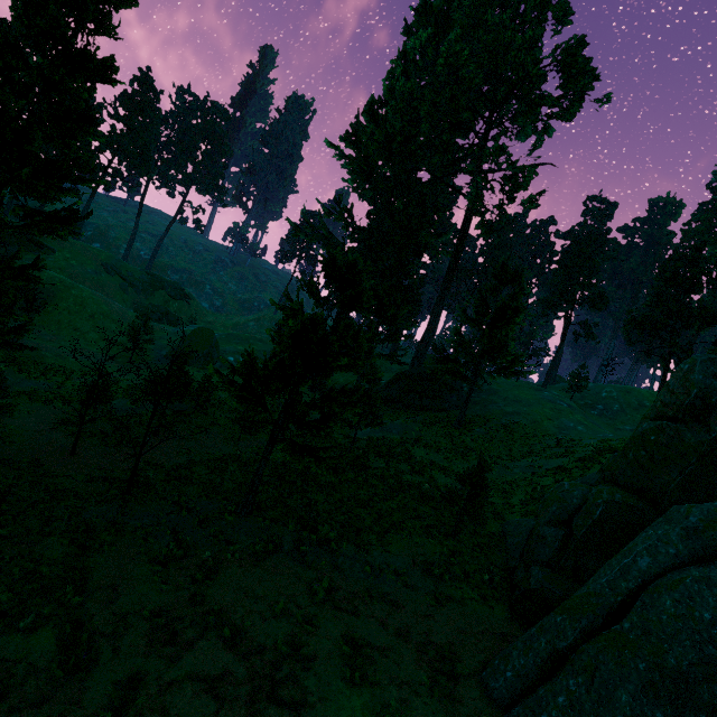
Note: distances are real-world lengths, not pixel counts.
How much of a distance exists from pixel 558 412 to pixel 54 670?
143 ft

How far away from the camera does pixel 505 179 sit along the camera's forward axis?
34625mm

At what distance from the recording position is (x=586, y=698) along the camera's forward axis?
309 inches

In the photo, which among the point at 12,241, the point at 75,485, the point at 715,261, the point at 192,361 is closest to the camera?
the point at 75,485

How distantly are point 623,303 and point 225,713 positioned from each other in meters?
88.4

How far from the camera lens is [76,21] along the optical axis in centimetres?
1761

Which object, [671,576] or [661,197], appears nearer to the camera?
[671,576]

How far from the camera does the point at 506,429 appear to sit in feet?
112

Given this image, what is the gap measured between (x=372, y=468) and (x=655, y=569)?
1458 cm

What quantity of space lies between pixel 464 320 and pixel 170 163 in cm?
6492

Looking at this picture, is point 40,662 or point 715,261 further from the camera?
point 715,261

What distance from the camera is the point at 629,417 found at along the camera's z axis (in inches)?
2021

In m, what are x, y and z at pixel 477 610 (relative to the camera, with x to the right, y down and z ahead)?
(4.04, 8.51, 12.12)

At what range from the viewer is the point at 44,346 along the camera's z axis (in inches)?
1332

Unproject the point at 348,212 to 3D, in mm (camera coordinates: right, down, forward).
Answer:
(-1441, -22124, 54250)

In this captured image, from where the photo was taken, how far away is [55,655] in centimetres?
831

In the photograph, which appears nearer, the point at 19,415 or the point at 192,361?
the point at 19,415

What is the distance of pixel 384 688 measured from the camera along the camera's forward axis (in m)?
8.53

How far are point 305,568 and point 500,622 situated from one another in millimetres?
6698

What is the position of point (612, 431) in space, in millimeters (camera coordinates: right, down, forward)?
(32913, 9518, 46500)

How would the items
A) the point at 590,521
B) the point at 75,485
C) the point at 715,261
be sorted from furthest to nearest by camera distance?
1. the point at 715,261
2. the point at 75,485
3. the point at 590,521

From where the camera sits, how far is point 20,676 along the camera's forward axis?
7691 millimetres

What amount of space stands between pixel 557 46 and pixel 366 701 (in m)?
47.5
